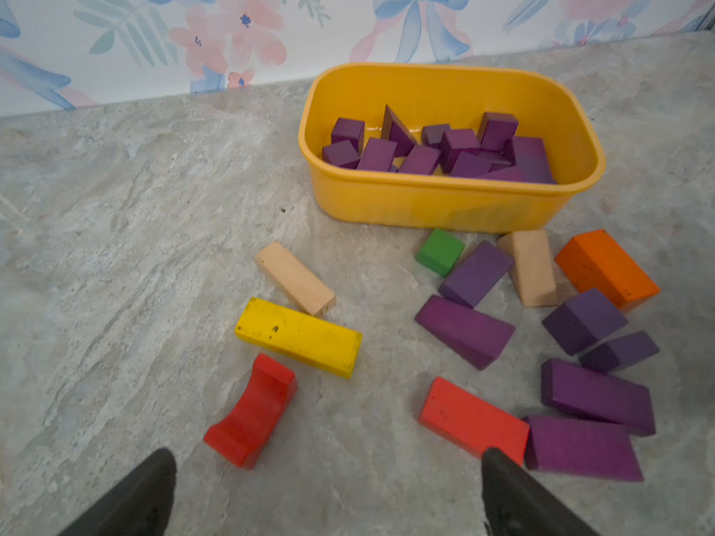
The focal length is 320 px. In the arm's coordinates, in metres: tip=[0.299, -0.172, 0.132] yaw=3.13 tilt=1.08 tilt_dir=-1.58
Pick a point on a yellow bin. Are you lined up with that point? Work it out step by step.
Yellow bin: at (451, 203)
Spot straight below the gripper: (332, 487)
Gap right in the picture: about 0.098 m
Gap up in the picture: about 0.179 m
Picture right, in the arm's axes = (cos(yaw), sin(yaw)) = (cos(3.13), sin(3.13)) = (-1.000, 0.012)
Picture up, in the arm's axes = (-sin(yaw), cos(yaw)) = (-0.012, -1.000)
Move = gap right * picture right + gap up * picture up = 0.098 * (-1.000, 0.012) + 0.179 * (-0.012, -1.000) = (-0.100, -0.178) m
Target = tip + move = (0.299, -0.172) + (-0.100, -0.178) = (0.199, -0.350) m
Distance to move = sqrt((-0.100)^2 + (-0.178)^2) = 0.204 m
Lined up (within 0.02 m)? 0.204 >= 0.02, so no
